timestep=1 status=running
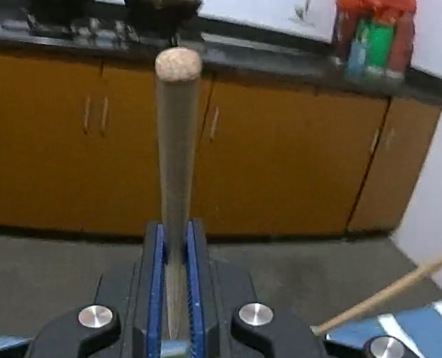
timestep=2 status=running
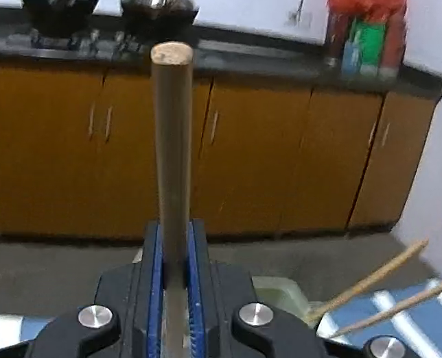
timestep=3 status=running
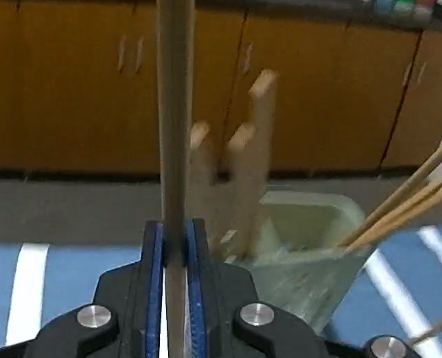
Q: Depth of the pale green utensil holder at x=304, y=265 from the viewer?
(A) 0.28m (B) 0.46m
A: A
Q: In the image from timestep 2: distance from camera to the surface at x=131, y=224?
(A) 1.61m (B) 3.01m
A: A
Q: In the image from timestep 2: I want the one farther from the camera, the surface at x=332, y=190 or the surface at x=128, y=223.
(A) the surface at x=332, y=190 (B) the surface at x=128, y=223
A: A
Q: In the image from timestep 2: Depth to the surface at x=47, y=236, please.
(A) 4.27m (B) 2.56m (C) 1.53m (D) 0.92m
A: C
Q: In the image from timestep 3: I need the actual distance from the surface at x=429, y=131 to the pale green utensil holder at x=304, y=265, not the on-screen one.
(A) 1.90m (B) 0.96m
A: A
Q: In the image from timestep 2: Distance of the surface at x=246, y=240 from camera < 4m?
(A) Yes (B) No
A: A
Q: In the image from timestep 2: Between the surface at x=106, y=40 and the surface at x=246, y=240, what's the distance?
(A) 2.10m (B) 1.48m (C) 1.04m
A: C
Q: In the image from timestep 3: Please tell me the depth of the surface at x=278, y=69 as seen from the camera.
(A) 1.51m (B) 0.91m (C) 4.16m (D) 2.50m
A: A
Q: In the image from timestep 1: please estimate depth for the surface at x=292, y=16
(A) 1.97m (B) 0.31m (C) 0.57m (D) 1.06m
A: A
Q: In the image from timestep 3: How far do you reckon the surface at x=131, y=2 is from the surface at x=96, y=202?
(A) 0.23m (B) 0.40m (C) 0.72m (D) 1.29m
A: C
